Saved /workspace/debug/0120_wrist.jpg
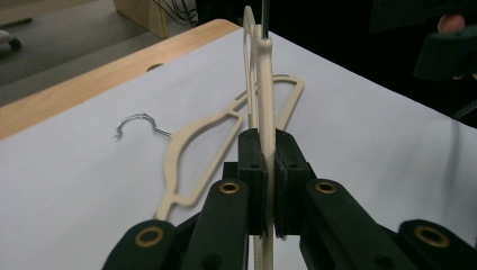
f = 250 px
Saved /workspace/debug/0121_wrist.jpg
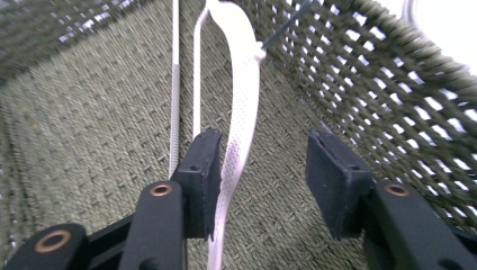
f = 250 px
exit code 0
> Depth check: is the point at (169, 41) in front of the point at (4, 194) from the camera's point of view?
no
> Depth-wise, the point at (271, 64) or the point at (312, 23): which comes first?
point at (312, 23)
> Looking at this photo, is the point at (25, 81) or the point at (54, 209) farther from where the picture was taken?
point at (25, 81)
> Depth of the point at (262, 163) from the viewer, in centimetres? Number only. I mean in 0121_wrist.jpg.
20.6
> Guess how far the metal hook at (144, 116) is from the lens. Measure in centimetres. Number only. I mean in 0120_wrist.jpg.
35.4
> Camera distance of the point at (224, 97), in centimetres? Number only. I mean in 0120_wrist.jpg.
39.4
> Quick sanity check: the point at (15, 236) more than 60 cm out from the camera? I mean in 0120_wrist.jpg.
no
